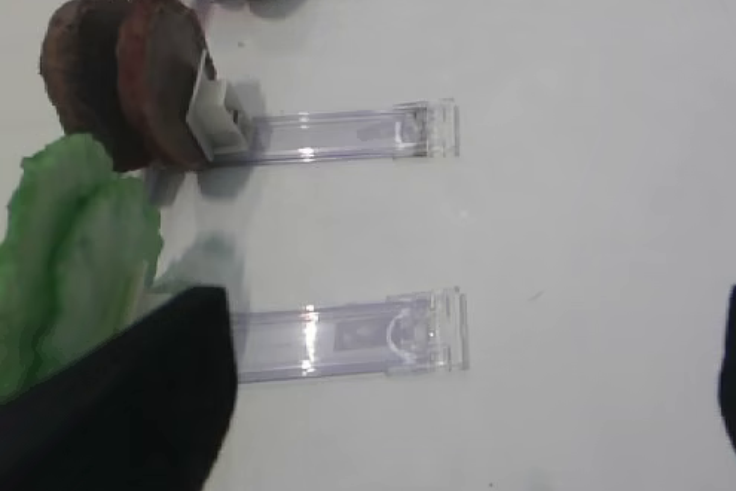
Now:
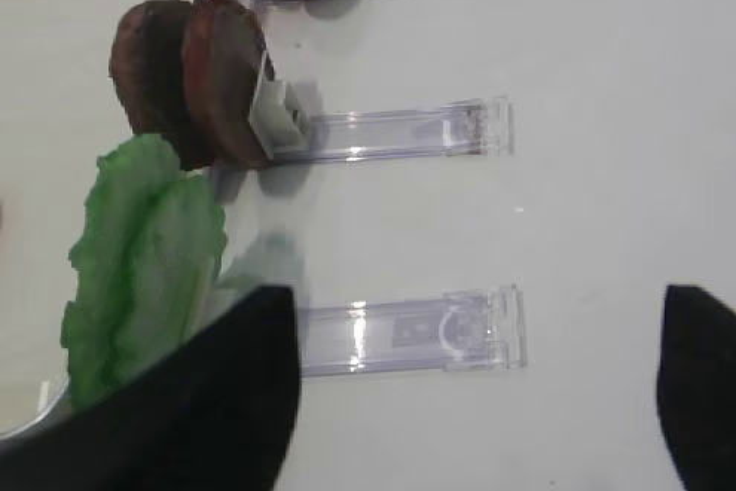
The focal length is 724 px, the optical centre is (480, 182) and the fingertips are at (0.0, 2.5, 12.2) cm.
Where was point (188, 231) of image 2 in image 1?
[120, 235]
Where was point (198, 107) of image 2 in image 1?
[133, 107]
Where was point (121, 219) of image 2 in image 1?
[46, 222]
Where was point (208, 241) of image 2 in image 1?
[142, 245]
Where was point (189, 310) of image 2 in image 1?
[120, 316]
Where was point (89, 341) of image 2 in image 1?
[11, 346]
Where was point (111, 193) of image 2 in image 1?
[36, 195]
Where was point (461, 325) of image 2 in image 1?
[404, 328]
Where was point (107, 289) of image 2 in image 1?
[31, 295]
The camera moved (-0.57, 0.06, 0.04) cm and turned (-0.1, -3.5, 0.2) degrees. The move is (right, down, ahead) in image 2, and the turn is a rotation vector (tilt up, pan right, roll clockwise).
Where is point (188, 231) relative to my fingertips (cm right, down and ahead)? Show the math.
Match in image 1: (120, 235)
Lens distortion: small, but the shift is too small to rely on once the turn is undone
Estimated depth ≈ 30.5 cm
Right of the camera = (x - centre x) × depth / focal length = (188 - 480) × 30.5 / 724 = -12.3 cm
Down from the camera = (y - centre y) × depth / focal length = (231 - 182) × 30.5 / 724 = 2.1 cm
Offset = (right, down, depth) - fingertips = (-12.3, 2.1, 30.5) - (0.0, 2.5, 12.2) = (-12.3, -0.4, 18.3) cm
Would closing now pinch that exact spot? no
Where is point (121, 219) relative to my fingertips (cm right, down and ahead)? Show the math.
Match in image 1: (46, 222)
Lens distortion: small, but the shift is too small to rely on once the turn is undone
Estimated depth ≈ 26.3 cm
Right of the camera = (x - centre x) × depth / focal length = (121 - 480) × 26.3 / 724 = -13.0 cm
Down from the camera = (y - centre y) × depth / focal length = (219 - 182) × 26.3 / 724 = 1.3 cm
Offset = (right, down, depth) - fingertips = (-13.0, 1.3, 26.3) - (0.0, 2.5, 12.2) = (-13.0, -1.2, 14.1) cm
Would closing now pinch that exact spot? no
